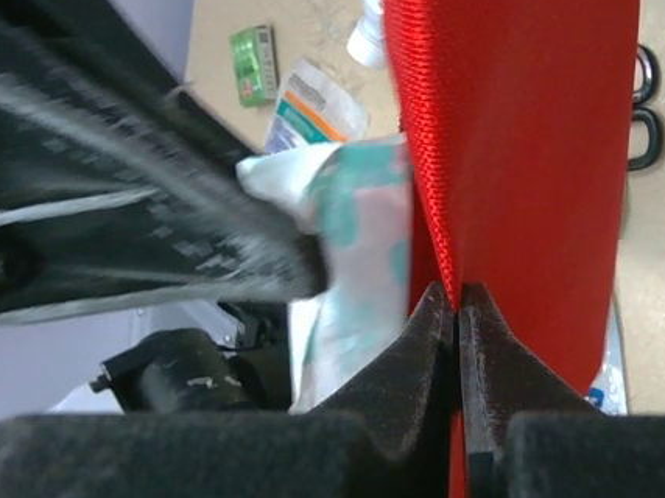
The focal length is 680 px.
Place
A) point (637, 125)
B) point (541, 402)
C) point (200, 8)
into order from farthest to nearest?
point (200, 8) > point (637, 125) > point (541, 402)

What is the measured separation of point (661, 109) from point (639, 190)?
4.1cm

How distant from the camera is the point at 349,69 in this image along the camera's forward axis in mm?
474

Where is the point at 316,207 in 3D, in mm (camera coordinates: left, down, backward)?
(2, -8, -128)

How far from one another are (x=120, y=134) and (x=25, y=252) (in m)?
0.05

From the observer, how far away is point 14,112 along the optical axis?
0.453ft

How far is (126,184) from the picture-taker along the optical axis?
0.14 m

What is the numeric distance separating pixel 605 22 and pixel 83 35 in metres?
0.11

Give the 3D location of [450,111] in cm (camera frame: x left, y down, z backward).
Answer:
(-2.0, -2.3, -10.9)

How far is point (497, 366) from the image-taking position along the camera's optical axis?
3.67 inches

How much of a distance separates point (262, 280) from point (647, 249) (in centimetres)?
24.9

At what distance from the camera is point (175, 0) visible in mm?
638

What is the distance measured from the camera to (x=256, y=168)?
13.1 cm

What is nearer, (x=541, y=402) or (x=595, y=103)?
(x=541, y=402)

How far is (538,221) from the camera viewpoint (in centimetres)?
15.1

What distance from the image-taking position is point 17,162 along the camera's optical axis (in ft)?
0.48

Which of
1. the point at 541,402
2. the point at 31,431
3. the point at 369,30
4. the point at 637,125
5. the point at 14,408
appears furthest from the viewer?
the point at 14,408

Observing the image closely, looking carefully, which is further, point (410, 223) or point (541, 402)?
point (410, 223)

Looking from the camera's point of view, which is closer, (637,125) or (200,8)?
(637,125)

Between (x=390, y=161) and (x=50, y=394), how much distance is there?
2.312ft

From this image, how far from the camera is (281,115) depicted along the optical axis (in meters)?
0.53

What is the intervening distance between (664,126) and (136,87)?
0.26 metres

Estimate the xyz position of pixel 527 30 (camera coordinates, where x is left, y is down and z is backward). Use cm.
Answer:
(-3.6, -4.1, -12.0)
